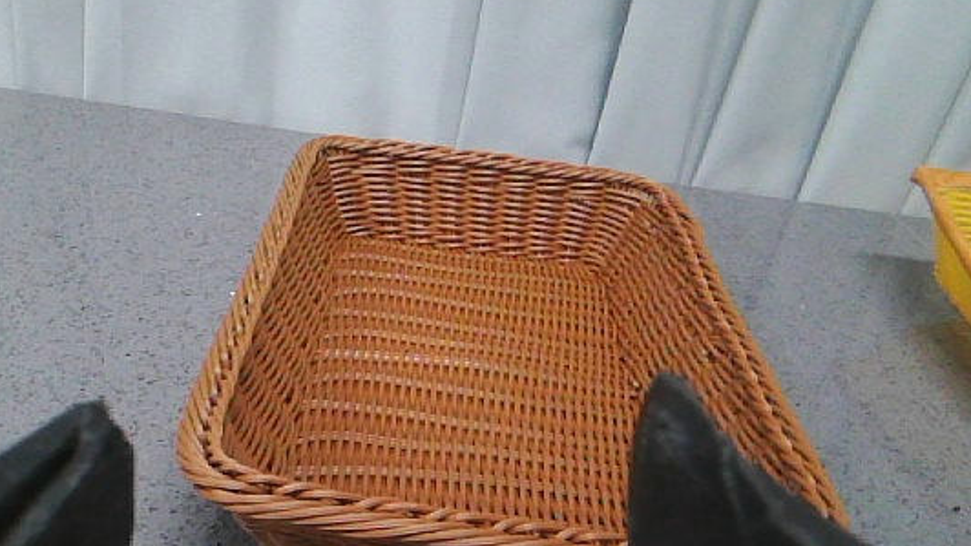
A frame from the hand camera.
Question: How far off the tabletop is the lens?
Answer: The camera is at 0.280 m.

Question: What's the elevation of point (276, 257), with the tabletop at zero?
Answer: It's 0.064 m up.

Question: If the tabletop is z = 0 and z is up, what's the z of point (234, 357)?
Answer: Its height is 0.066 m.

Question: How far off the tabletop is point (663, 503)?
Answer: Its height is 0.210 m.

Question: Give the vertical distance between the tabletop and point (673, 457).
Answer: It's 0.216 m up.

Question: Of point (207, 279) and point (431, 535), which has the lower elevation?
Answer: It's point (207, 279).

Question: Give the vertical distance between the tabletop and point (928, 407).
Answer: It's 0.000 m up.

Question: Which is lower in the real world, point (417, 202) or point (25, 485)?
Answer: Point (417, 202) is lower.

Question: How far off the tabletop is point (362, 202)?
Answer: It's 0.032 m up.

